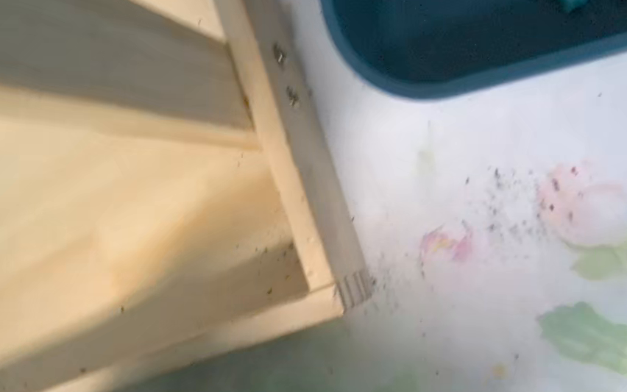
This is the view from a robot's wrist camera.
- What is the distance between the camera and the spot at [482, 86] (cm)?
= 21.3
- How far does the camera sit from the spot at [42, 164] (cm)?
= 38.7
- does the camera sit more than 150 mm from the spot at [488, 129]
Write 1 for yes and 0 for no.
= 1
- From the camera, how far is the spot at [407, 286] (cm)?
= 28.6
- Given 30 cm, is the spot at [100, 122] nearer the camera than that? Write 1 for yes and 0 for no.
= 1
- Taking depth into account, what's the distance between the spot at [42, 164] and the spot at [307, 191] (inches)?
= 9.7
